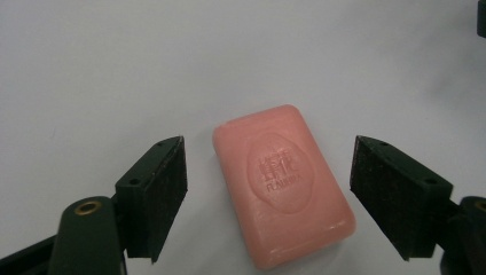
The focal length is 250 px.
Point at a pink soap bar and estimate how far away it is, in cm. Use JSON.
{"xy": [296, 217], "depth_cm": 11.4}
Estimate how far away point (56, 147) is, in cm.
16.3
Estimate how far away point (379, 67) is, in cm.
18.9
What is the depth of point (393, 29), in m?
0.207
